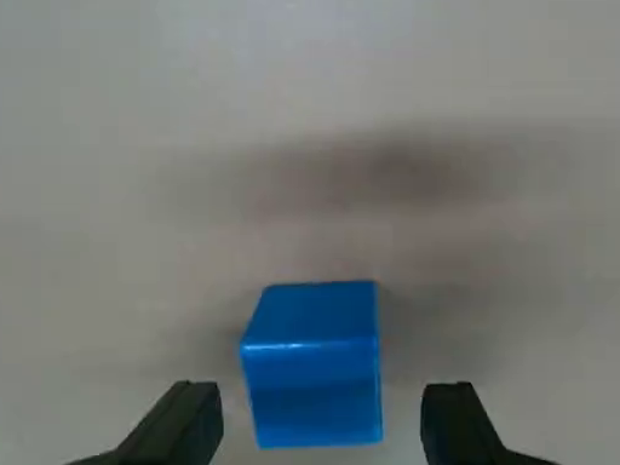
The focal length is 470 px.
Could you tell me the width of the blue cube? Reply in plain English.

I'd estimate 48 mm.

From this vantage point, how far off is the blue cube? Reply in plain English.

About 163 mm from the camera.

